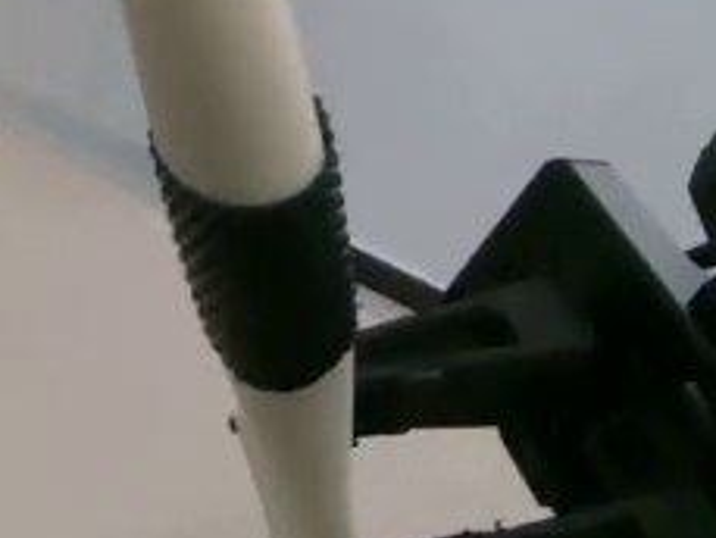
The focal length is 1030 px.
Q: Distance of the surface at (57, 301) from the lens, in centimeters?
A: about 75.2 centimeters
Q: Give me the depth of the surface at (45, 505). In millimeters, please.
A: about 571 millimeters
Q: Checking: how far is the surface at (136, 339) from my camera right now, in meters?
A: about 0.757 meters
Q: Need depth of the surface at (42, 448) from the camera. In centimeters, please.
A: about 61.1 centimeters
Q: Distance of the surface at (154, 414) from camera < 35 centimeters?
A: no
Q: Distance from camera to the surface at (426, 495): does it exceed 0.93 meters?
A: no
